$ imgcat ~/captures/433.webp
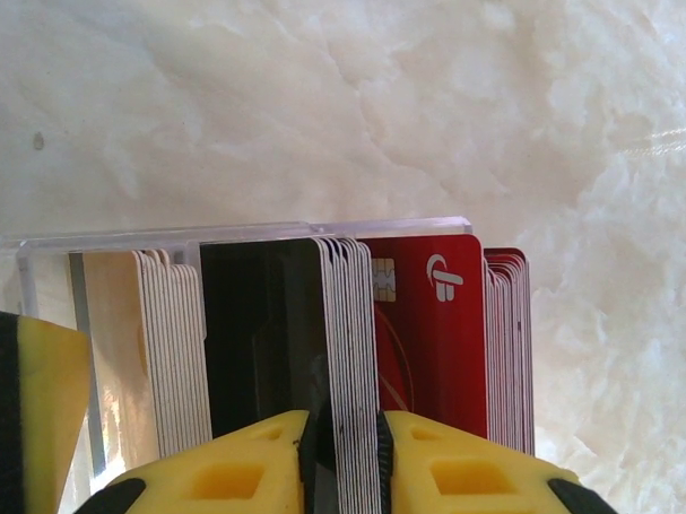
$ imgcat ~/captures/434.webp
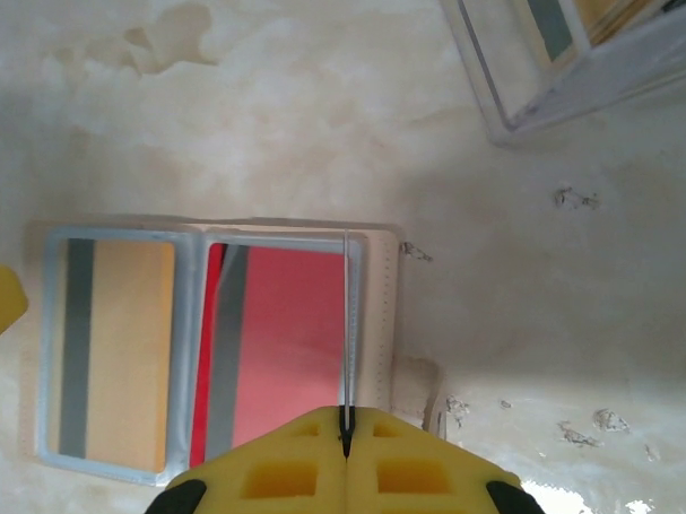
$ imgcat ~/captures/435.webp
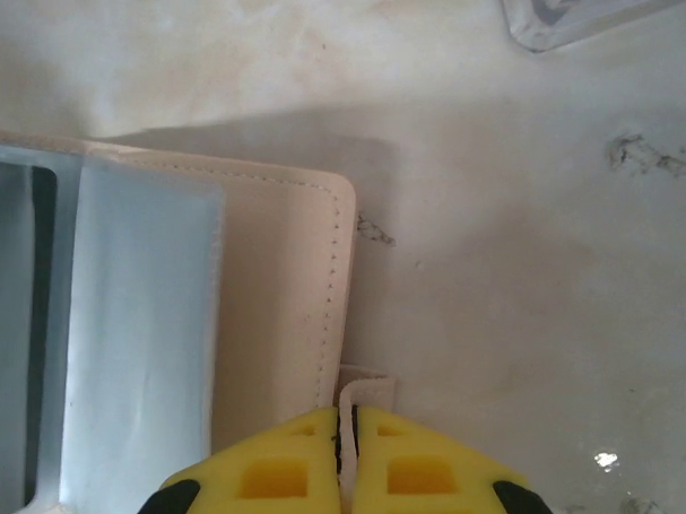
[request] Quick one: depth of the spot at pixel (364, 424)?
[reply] About 0.081 m from the camera.
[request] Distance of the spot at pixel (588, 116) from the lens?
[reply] It's roughly 0.082 m from the lens.
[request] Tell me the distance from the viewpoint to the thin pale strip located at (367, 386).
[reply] I'd say 0.098 m.
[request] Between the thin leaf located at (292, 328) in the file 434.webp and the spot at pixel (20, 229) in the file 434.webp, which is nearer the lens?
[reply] That would be the thin leaf located at (292, 328) in the file 434.webp.
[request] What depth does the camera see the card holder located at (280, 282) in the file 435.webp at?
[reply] Looks like 0.099 m.
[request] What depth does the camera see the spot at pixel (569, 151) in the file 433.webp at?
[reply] Depth: 0.216 m.
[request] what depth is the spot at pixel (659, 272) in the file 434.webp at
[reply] Around 0.134 m.
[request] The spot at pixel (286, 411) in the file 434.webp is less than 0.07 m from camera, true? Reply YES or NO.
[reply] NO.
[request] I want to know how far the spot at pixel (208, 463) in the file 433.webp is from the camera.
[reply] I'd estimate 0.070 m.
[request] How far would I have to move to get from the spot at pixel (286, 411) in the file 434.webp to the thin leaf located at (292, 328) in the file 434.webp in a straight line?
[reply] Looks like 0.030 m.
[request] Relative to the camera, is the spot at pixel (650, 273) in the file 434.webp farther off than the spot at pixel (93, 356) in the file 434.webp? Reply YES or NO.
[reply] NO.
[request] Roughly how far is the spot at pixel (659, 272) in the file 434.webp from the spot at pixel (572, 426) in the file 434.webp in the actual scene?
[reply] I'd say 0.055 m.
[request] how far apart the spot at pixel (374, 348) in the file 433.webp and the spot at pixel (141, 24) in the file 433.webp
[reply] My estimate is 0.122 m.
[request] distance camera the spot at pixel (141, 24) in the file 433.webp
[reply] Estimated at 0.138 m.
